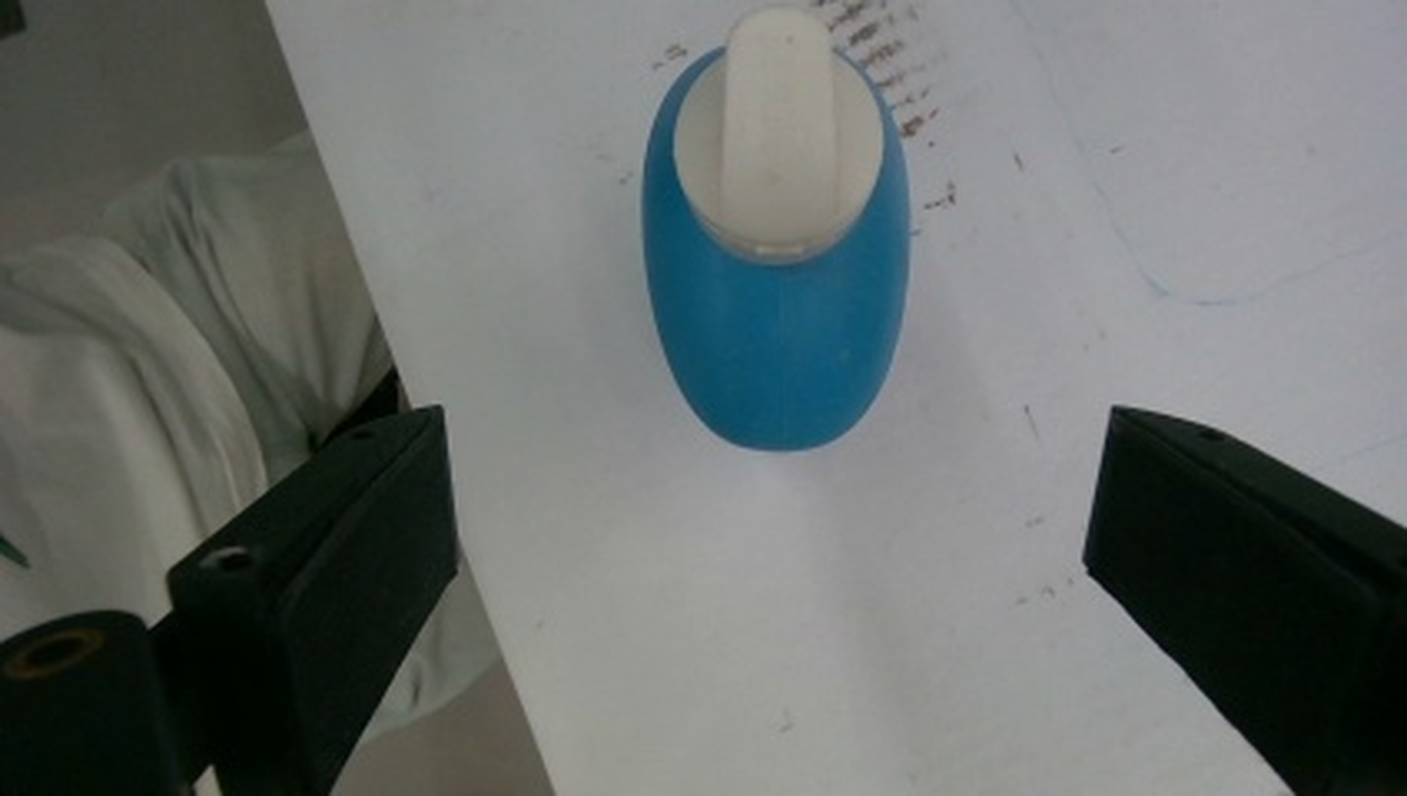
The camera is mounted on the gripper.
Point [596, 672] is 0 mm above the table.
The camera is 299 mm above the table.
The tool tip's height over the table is 186 mm.
